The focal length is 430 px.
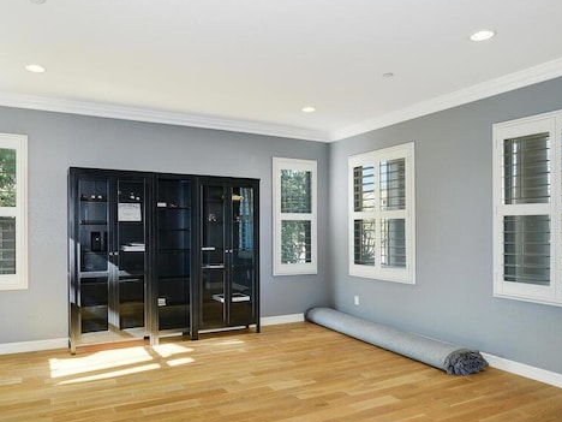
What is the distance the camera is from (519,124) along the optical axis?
406cm

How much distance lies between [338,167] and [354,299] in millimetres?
1876

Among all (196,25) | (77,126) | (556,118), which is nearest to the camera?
(196,25)

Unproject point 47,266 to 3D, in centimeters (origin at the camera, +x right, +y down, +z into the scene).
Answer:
(-254, 60, 445)

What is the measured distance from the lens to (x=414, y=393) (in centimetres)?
346

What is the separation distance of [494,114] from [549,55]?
70 centimetres

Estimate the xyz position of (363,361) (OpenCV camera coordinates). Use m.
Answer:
(0.82, 1.51, 4.29)

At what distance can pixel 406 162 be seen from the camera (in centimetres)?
516

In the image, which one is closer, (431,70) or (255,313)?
(431,70)

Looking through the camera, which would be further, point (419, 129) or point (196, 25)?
point (419, 129)

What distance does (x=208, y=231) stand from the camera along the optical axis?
519cm

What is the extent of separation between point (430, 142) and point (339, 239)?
6.27 feet

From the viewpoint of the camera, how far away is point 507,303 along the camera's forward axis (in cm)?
408

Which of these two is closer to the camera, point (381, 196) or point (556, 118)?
point (556, 118)

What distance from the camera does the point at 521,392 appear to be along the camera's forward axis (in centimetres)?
353

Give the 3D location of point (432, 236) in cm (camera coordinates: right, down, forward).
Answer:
(166, 29, 484)

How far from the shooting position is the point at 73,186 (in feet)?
14.3

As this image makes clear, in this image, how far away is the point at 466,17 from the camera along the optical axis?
9.93 ft

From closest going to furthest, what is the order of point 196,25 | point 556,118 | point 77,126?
1. point 196,25
2. point 556,118
3. point 77,126

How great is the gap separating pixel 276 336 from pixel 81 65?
142 inches

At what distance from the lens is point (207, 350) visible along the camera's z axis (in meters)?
4.53

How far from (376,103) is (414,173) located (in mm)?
902

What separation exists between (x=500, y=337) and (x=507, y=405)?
3.18ft
